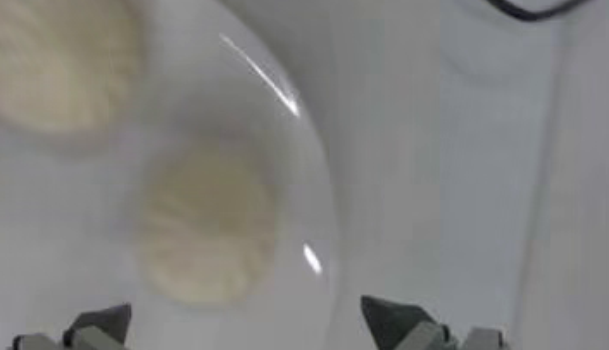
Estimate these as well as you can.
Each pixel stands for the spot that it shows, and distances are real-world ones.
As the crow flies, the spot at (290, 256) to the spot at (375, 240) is 2.7 in.
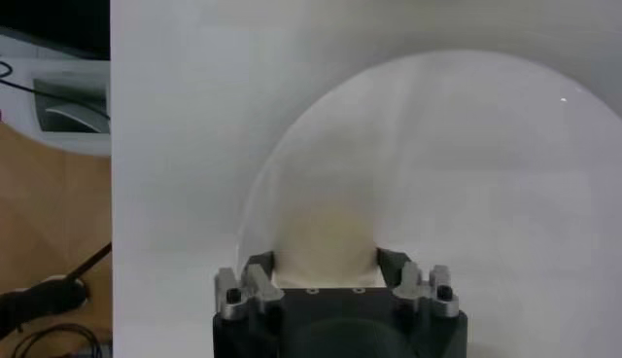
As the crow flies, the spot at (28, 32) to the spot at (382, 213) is 28.9 in.
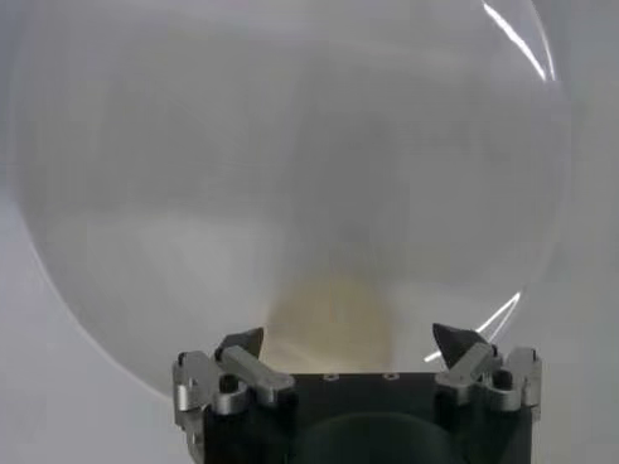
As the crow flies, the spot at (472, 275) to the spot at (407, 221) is 2.4 in.
